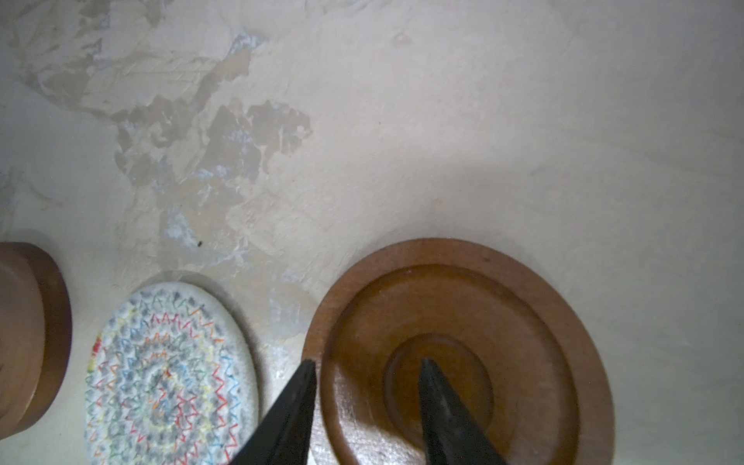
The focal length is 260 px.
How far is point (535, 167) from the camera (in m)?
0.106
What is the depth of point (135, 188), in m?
0.154
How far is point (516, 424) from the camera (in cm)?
9.2
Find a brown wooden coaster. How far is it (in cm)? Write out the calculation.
Position in the image: (443, 299)
Edge pixels: (303, 351), (596, 351)
Apparent span = 596 - 303 = 293 px
Actual span ≈ 10.6 cm
Distance from the camera = focal length × actual span / apparent span = 260 × 10.6 / 293 = 9.4 cm
